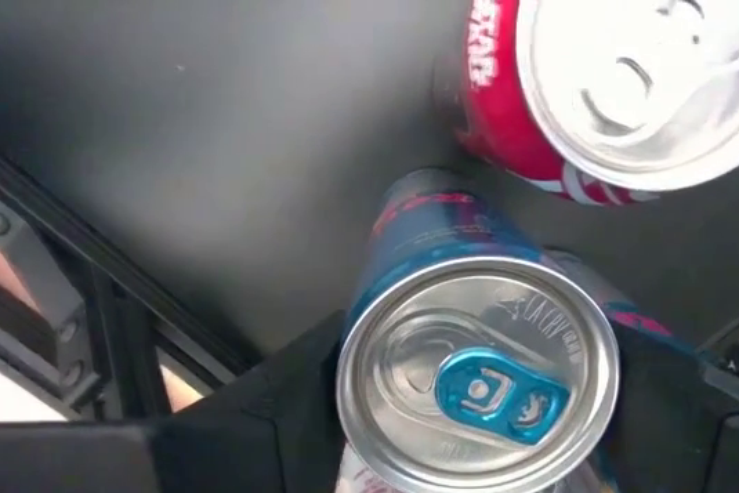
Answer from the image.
Hey, is the blue can located at x=480, y=387 within 20 millimetres of your fingertips right now? Write 1 for yes and 0 for no. 0
